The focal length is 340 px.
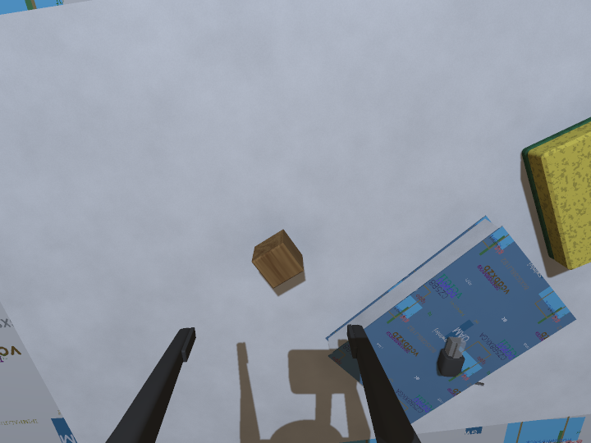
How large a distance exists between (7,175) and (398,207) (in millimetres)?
297

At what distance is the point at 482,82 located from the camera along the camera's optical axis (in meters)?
0.235

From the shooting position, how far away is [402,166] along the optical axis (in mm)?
255

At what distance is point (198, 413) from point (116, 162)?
0.261 metres

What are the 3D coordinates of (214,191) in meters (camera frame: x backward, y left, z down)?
(-0.259, 0.062, -0.023)

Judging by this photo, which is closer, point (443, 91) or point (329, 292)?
point (443, 91)

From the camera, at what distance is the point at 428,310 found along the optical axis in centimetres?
27.6

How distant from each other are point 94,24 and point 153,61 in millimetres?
41

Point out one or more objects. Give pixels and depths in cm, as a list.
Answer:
- plug [451, 357]: 28.1 cm
- book [455, 303]: 27.4 cm
- cube [277, 259]: 25.0 cm
- sponge [563, 192]: 24.0 cm

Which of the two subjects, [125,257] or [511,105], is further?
[125,257]

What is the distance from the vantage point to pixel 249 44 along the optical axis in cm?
22.3

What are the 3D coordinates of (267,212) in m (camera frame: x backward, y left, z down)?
(-0.267, 0.022, -0.007)

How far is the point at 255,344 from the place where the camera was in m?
0.314

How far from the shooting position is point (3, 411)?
0.339 meters

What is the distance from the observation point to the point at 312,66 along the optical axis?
229 millimetres

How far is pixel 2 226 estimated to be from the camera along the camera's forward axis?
0.873ft

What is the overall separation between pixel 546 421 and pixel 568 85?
0.341 m

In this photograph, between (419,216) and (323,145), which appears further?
(419,216)
